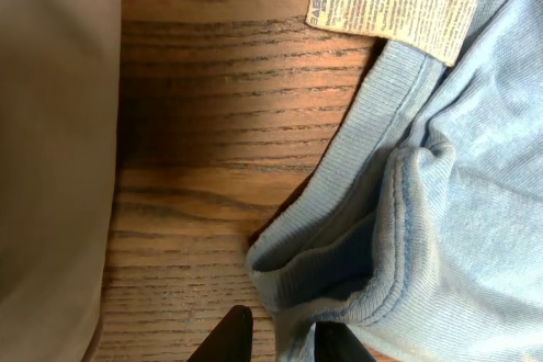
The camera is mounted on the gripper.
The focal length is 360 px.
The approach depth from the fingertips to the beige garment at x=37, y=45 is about 1.0 centimetres.
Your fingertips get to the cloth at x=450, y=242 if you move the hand 5.7 centimetres right, 0.4 centimetres up and 3.3 centimetres forward.
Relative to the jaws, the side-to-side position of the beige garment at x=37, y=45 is 5.2 centimetres left.
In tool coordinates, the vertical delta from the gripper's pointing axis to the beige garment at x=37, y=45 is 6.8 centimetres up.
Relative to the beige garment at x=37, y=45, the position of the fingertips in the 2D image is lower.
